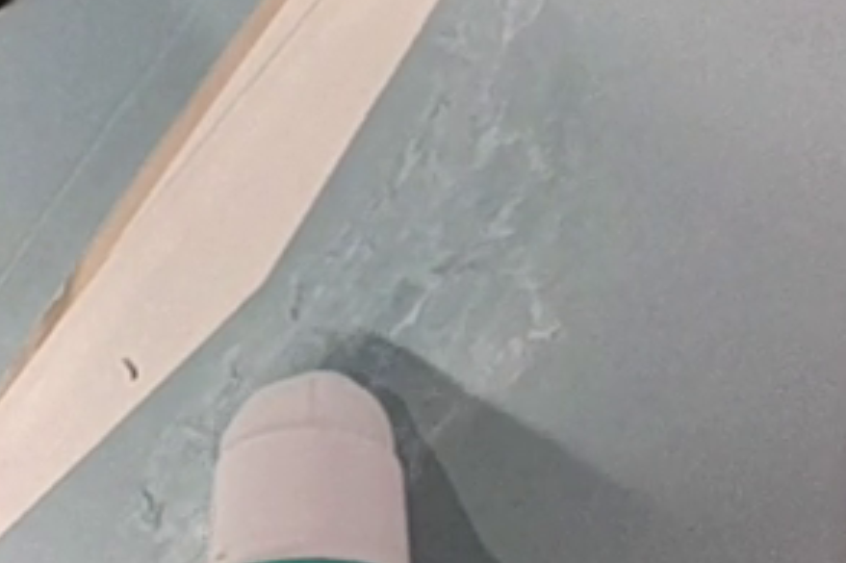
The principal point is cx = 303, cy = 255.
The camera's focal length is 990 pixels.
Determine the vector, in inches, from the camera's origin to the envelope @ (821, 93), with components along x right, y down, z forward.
2.3, -0.7, 3.9
